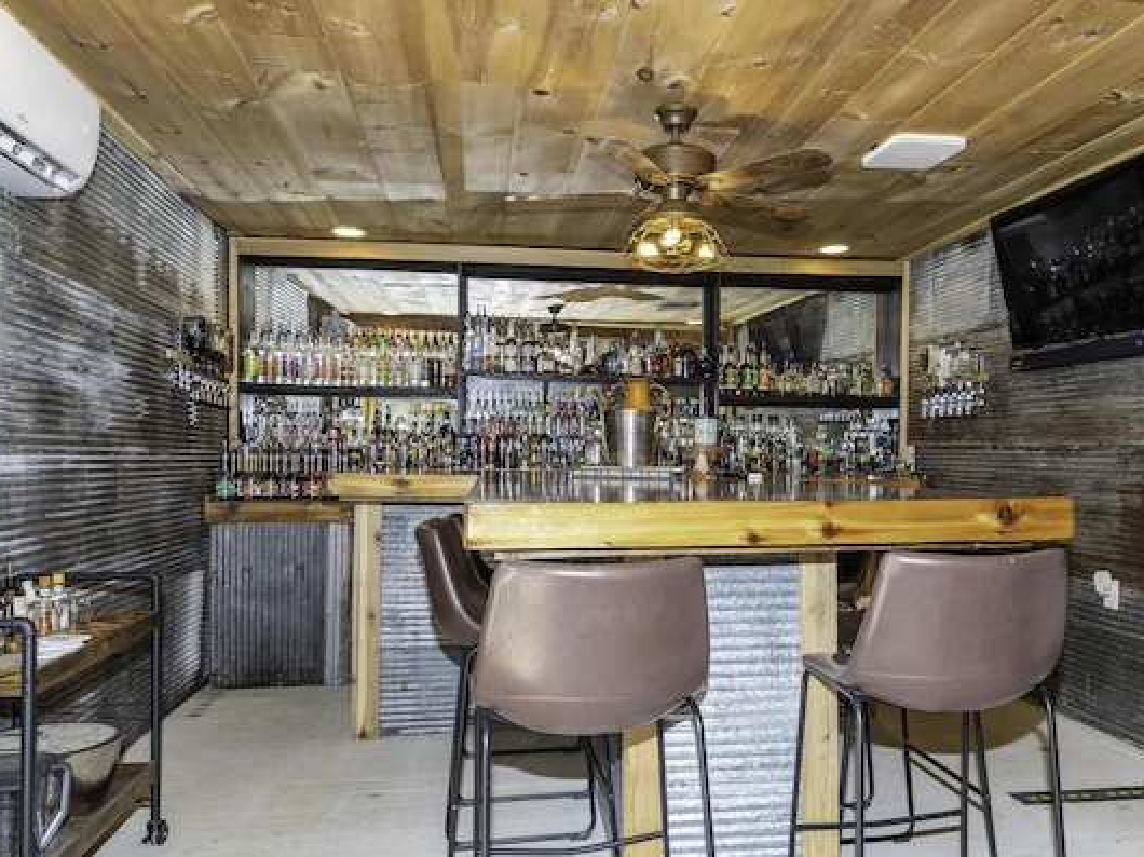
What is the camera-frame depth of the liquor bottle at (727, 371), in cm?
553.9
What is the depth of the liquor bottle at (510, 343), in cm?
521.1
